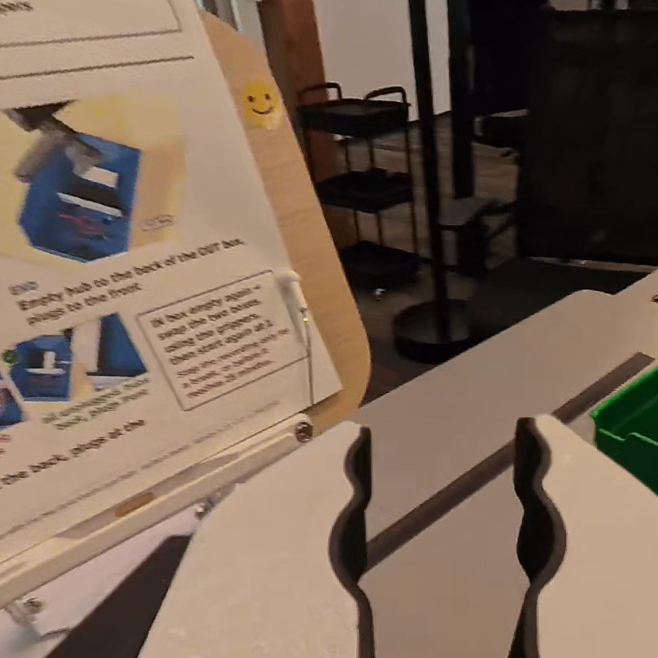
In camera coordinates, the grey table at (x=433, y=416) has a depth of 24.1 inches.
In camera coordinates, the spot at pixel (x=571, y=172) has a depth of 61.7 inches.
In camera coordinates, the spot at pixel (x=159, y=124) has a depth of 14.3 inches.
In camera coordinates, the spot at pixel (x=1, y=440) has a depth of 12.3 inches.
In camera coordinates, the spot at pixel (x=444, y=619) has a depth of 15.1 inches.
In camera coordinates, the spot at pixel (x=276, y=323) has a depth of 15.1 inches.
